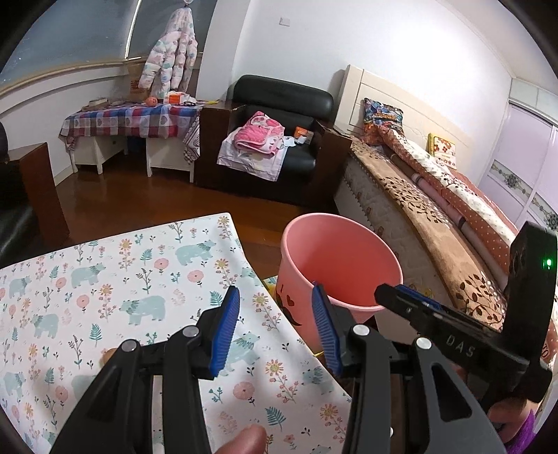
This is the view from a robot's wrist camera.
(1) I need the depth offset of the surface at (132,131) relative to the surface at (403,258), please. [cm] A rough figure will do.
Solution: 41 centimeters.
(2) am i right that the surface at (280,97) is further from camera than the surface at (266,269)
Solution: Yes.
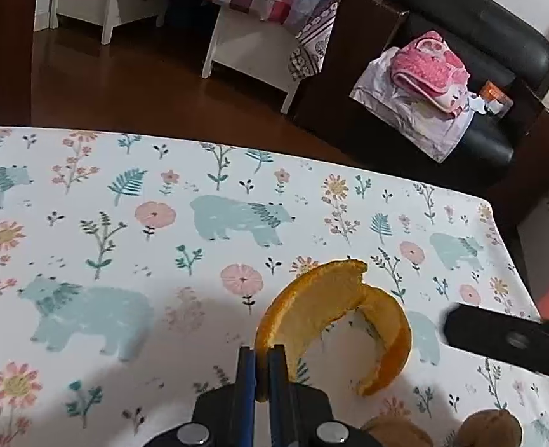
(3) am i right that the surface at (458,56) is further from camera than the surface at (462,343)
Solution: Yes.
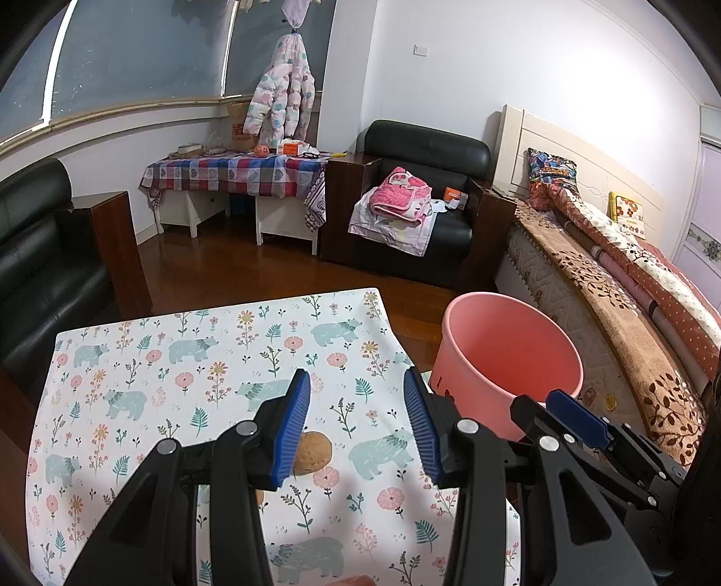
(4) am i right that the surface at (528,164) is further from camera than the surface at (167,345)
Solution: Yes.
